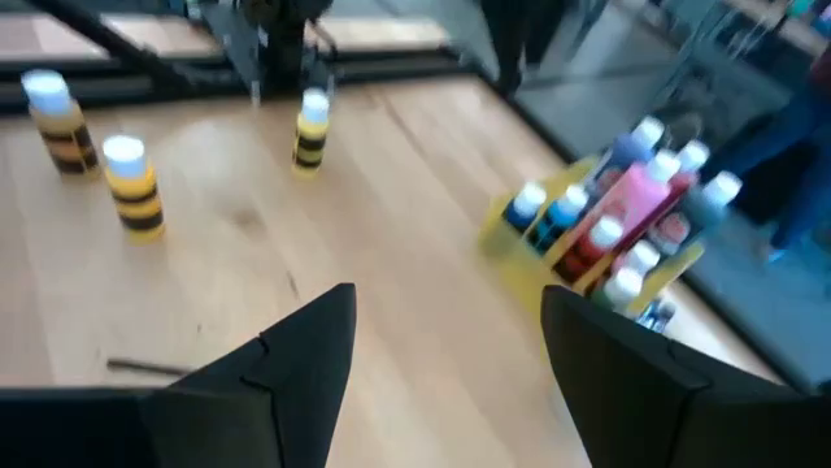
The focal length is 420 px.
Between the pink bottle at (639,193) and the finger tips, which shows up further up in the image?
The pink bottle at (639,193).
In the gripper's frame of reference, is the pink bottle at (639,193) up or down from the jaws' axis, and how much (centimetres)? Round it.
7 cm down.
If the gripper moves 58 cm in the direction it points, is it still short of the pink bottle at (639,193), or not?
No.
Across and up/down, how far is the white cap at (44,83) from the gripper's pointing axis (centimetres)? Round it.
31 cm left, 5 cm up.
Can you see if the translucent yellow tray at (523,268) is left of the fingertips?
No.
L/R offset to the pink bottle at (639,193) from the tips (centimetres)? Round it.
23 cm right.
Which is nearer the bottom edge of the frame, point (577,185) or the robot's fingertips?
The robot's fingertips.
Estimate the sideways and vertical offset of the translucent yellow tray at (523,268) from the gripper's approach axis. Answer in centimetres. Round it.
11 cm right, 15 cm down.
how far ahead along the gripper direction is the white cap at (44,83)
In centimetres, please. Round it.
27 cm.
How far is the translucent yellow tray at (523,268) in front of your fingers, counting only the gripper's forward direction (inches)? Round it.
13 in.
